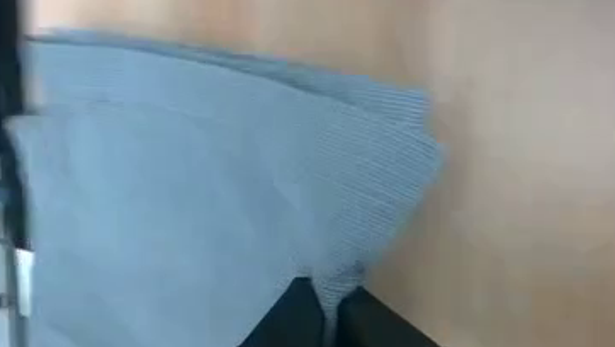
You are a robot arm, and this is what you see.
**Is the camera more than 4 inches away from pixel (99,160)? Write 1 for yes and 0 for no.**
1

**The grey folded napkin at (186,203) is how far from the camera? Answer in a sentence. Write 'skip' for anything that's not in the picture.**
From the viewpoint of this photo, the grey folded napkin at (186,203) is 5.7 inches away.

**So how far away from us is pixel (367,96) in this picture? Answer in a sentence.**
Along the camera's viewing axis, pixel (367,96) is 4.4 inches out.

